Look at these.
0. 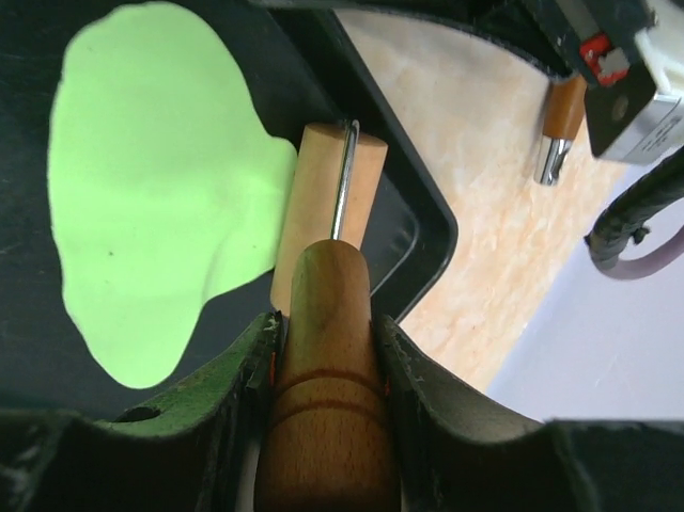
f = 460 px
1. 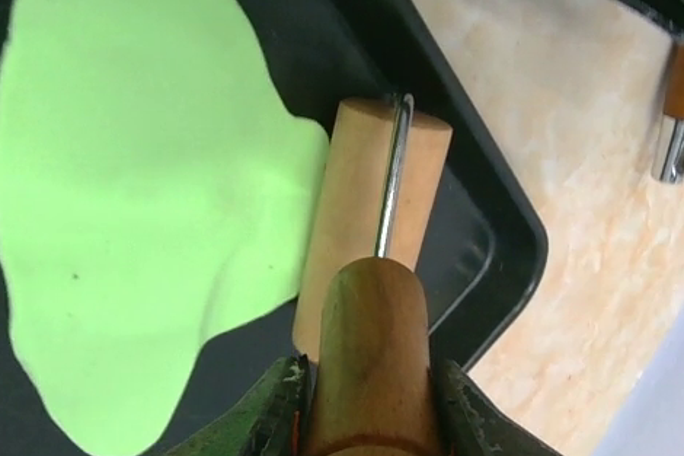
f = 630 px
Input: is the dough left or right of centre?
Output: left
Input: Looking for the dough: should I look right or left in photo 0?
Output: left
